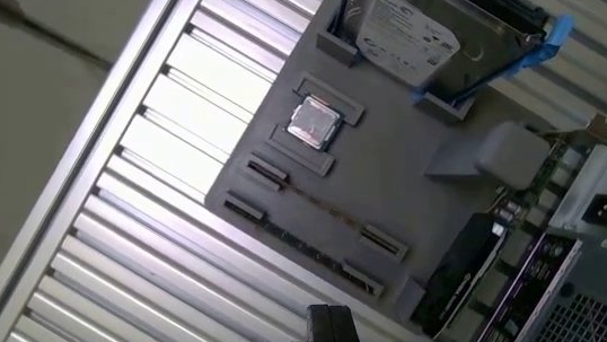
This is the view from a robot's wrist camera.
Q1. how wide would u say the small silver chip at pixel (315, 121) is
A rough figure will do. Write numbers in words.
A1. Four centimetres

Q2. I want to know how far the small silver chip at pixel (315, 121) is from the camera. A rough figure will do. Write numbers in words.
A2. Thirty-five centimetres

